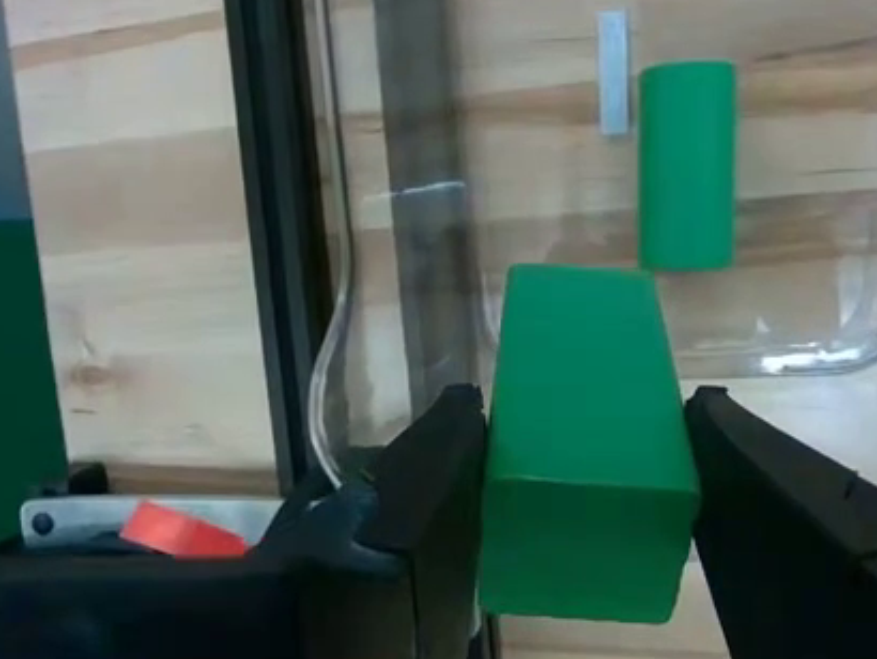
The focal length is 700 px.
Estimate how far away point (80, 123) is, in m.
0.281
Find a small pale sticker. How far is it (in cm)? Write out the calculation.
Pixel: (614, 69)
Edge pixels: (613, 11), (613, 135)
Size in the image = 135 - 11 = 124 px
Real size ≈ 4.1 cm
Depth = focal length * real size / size in the image = 700 * 4.1 / 124 = 23.1 cm
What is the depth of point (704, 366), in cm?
23.8
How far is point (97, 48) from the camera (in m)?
0.275
